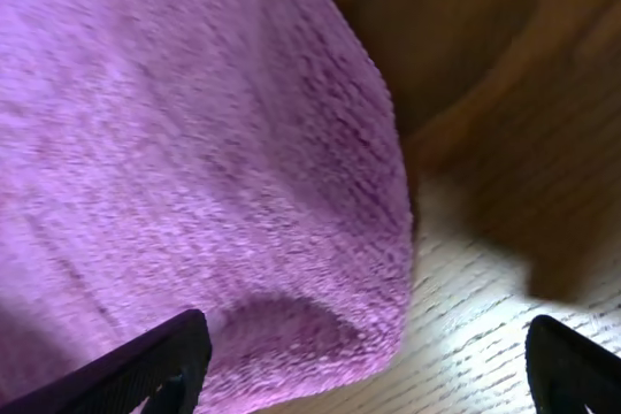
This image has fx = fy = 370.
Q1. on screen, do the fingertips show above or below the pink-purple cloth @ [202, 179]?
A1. below

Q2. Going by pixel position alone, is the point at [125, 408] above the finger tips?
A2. no

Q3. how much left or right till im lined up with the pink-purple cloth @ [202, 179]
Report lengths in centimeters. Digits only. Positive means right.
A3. -6

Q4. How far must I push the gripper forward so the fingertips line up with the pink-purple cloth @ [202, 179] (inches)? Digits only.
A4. 2

